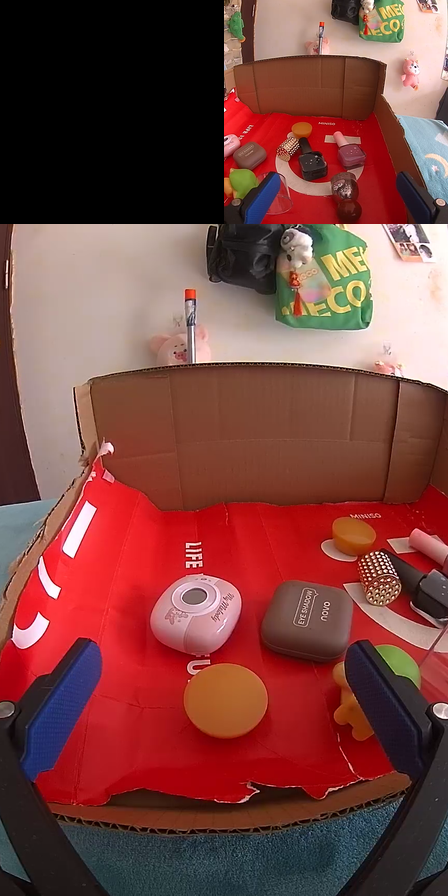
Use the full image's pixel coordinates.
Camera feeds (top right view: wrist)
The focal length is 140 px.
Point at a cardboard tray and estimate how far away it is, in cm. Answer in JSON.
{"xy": [390, 124], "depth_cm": 18.9}
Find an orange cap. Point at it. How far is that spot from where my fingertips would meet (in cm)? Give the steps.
Where the fingertips would meet: at (338, 170), depth ≈ 12.9 cm
Orange cap: at (302, 129), depth ≈ 24.5 cm
Ahead = object depth − fingertip depth = 24.5 − 12.9 = 11.6 cm
Right of the fingertips ≈ -6.5 cm
Down from the fingertips ≈ -4.2 cm
Straight-line distance = √(ahead² + right² + down²) = √(11.6² + (-6.5)² + (-4.2)²) = 13.9 cm
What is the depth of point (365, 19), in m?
0.679
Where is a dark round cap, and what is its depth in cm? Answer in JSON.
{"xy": [349, 211], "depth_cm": 12.1}
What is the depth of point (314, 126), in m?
0.285
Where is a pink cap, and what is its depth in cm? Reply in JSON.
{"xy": [340, 139], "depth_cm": 23.0}
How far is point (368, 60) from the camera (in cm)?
23.9
